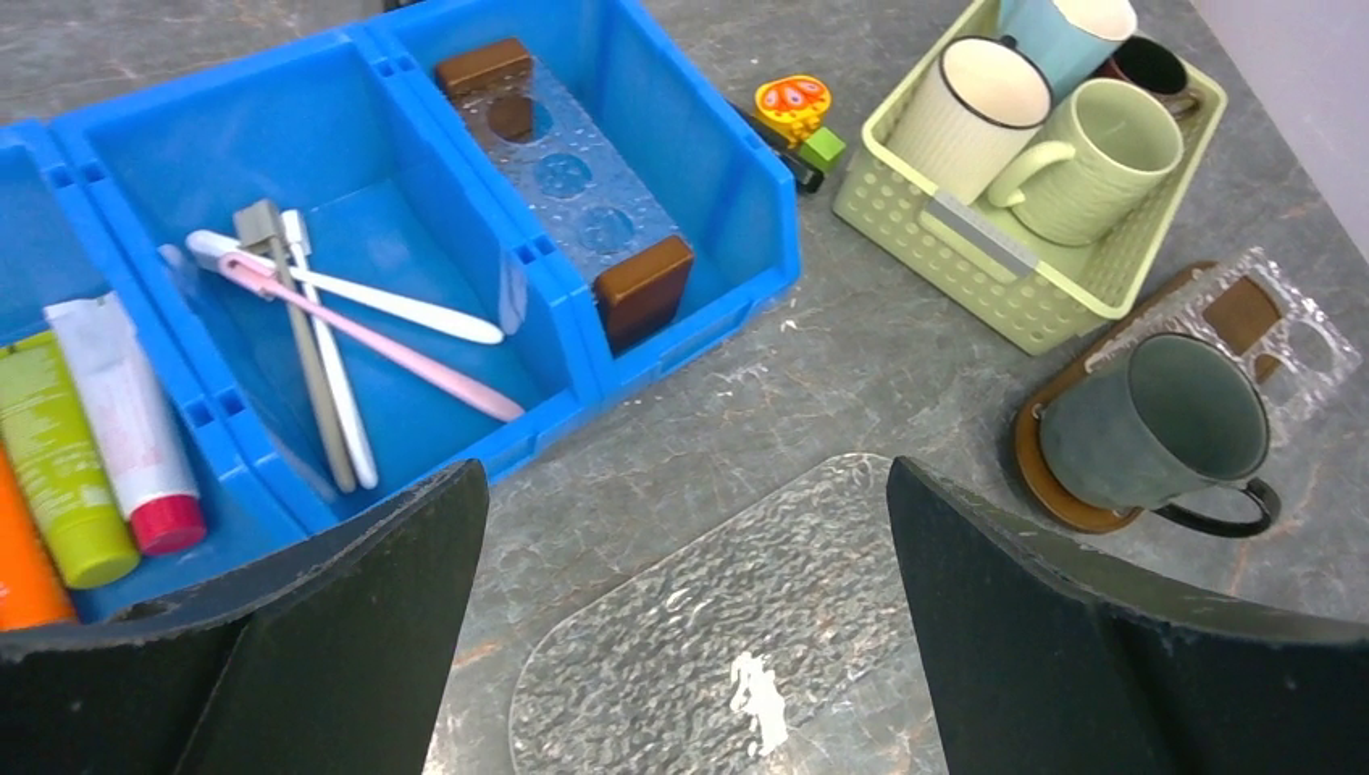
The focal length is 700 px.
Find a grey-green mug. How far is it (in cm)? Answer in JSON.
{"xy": [1171, 410], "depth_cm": 43.5}
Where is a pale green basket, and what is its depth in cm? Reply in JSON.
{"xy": [1043, 289], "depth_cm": 45.7}
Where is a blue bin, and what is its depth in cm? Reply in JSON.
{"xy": [691, 149], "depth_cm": 43.6}
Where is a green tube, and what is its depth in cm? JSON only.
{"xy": [54, 456], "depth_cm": 34.1}
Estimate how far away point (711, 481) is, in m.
0.431
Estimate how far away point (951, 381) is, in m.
0.496
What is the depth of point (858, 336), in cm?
49.4
